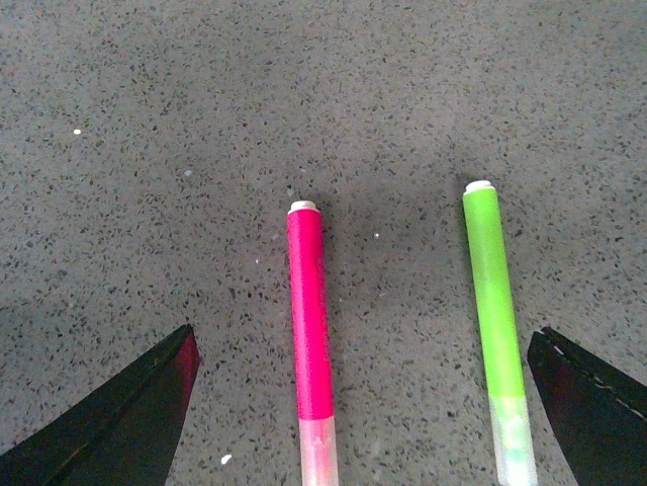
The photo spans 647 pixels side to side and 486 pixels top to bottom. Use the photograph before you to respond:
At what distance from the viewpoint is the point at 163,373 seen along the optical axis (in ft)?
0.267

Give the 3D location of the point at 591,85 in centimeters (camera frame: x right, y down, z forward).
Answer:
(14.0, -8.5, 20.8)

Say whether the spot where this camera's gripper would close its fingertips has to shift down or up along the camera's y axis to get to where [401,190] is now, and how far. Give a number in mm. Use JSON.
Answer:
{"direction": "up", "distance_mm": 51}

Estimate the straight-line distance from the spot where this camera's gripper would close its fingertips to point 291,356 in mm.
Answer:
90

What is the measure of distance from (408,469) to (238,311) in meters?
0.102

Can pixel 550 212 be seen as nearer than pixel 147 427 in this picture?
No

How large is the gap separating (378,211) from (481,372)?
8.7 centimetres

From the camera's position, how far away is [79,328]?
0.624 ft

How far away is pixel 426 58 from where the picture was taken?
0.707ft

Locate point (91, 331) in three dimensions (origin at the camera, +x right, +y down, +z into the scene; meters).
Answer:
(-0.110, 0.040, 0.190)

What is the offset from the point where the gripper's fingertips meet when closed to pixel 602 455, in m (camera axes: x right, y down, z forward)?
(0.046, 0.017, -0.024)

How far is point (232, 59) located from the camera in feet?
0.723

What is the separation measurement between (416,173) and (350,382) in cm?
10.5

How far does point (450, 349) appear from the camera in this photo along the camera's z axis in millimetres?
181

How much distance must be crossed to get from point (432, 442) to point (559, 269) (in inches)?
3.86

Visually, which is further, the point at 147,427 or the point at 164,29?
the point at 164,29

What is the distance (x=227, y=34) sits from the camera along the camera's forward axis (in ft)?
0.735

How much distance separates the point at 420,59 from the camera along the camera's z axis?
0.707 feet

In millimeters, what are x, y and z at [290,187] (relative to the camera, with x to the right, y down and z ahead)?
(-17, -30, 202)

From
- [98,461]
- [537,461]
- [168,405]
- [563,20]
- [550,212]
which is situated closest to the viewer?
[98,461]

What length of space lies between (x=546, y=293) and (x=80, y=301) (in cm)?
22.1

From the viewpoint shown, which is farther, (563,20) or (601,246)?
(563,20)

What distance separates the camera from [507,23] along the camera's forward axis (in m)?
0.218

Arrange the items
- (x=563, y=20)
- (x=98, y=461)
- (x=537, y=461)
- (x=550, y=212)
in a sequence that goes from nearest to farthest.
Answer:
(x=98, y=461)
(x=537, y=461)
(x=550, y=212)
(x=563, y=20)

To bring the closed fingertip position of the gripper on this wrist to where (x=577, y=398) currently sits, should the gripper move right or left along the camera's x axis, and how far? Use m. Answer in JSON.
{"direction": "right", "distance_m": 0.044}

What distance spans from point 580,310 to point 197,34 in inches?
9.58

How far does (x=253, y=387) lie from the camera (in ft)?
0.593
